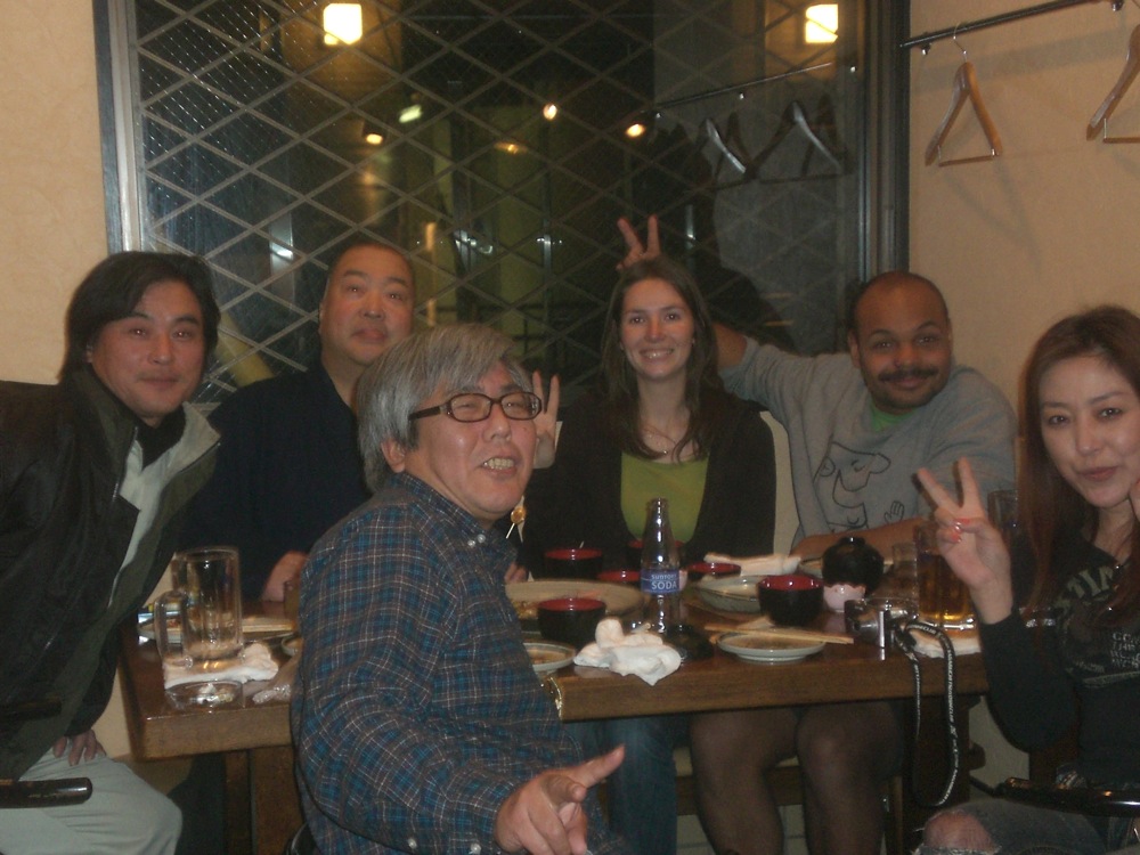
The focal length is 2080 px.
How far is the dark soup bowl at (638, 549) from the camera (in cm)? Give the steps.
Opposite edges: (625, 554), (684, 554)
Actual size ≈ 9.8 cm
Apparent size = 684 − 625 = 59 px
Distance from the camera = focal length × actual size / apparent size = 2080 × 9.8 / 59 = 345.5 cm
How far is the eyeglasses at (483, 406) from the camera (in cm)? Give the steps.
Opposite edges: (411, 412), (542, 406)
Actual size ≈ 16.9 cm
Apparent size = √((542 − 411)² + (412 − 406)²) = 131 px
Distance from the camera = focal length × actual size / apparent size = 2080 × 16.9 / 131 = 268.3 cm
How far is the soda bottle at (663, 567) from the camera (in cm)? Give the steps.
Opposite edges: (660, 497), (660, 634)
Actual size ≈ 20.1 cm
Apparent size = 634 − 497 = 137 px
Distance from the camera = focal length × actual size / apparent size = 2080 × 20.1 / 137 = 305.2 cm
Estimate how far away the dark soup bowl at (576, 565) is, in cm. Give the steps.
Opposite edges: (543, 561), (602, 564)
Actual size ≈ 9.6 cm
Apparent size = √((602 − 543)² + (564 − 561)²) = 59 px
Distance from the camera = focal length × actual size / apparent size = 2080 × 9.6 / 59 = 338.4 cm
